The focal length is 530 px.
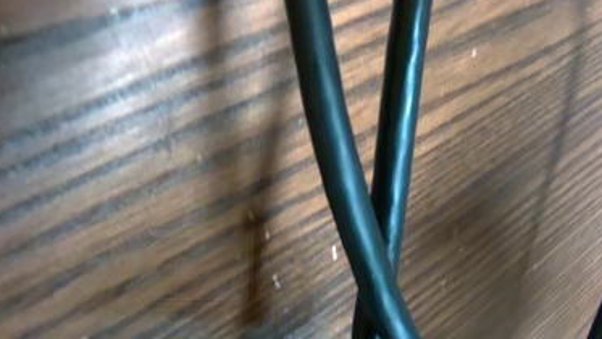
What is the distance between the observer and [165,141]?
0.08 meters

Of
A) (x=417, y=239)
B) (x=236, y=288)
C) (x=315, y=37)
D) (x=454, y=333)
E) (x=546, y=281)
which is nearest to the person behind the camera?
(x=315, y=37)

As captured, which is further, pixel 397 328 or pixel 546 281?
pixel 546 281

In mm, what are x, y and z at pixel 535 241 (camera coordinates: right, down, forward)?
(67, 20, 142)

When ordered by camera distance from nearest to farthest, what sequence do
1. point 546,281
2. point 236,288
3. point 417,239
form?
1. point 236,288
2. point 417,239
3. point 546,281

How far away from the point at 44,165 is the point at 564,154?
123mm

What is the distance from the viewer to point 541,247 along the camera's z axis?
0.478ft

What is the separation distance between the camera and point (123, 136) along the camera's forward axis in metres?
0.07

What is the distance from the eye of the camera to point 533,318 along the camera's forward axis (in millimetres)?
158

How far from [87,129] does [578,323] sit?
0.593 ft

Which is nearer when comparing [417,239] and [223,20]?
[223,20]

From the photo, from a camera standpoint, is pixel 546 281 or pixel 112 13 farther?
pixel 546 281

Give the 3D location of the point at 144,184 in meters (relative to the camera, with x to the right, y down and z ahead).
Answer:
(-0.022, 0.002, 0.077)

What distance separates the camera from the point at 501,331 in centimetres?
14.9

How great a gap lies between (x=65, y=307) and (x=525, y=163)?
0.343 feet

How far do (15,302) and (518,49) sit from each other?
103mm

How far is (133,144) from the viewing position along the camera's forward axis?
0.07 meters

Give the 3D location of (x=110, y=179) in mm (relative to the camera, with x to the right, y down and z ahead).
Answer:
(-25, 2, 74)

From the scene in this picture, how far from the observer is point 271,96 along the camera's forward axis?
83mm

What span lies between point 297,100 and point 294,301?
38 millimetres

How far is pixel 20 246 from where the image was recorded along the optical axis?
7.1 centimetres

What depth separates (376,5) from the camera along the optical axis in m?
0.09

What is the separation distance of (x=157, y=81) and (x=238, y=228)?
27mm
